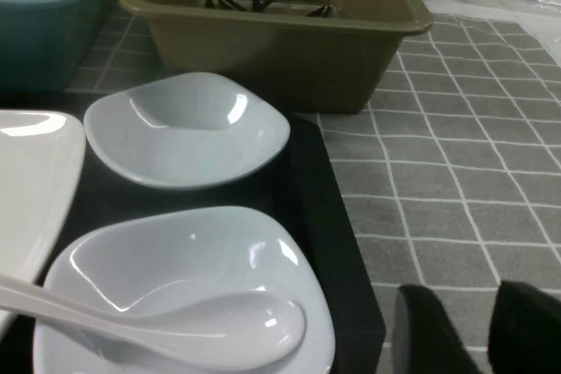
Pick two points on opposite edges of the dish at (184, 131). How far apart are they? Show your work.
True size ≈ 12.4 cm
Edge pixels: (97, 156), (276, 109)
Size in pixels = √((276 − 97)² + (156 − 109)²) = 185 px
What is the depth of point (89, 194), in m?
0.303
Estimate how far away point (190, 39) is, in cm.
33.8
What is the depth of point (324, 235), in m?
0.260
